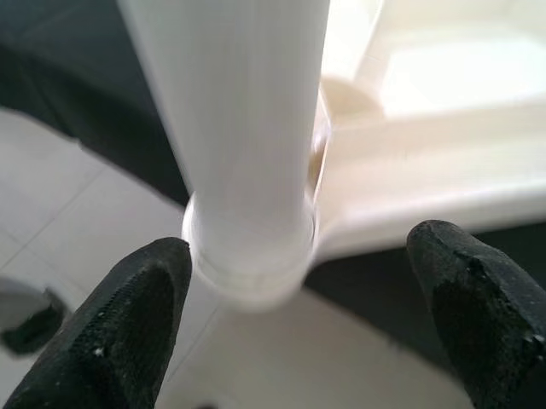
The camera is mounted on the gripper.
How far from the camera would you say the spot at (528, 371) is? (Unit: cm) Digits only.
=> 5.8
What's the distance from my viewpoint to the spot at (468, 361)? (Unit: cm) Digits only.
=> 7.2
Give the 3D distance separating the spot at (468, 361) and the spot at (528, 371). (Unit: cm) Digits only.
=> 1.5
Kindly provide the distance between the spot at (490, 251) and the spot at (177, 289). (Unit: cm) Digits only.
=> 7.4
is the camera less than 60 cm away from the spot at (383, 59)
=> Yep
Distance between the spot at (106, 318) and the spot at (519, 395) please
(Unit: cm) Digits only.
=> 7.5
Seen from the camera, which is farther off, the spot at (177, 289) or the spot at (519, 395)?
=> spot at (177, 289)
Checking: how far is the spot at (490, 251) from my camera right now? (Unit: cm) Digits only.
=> 7.5
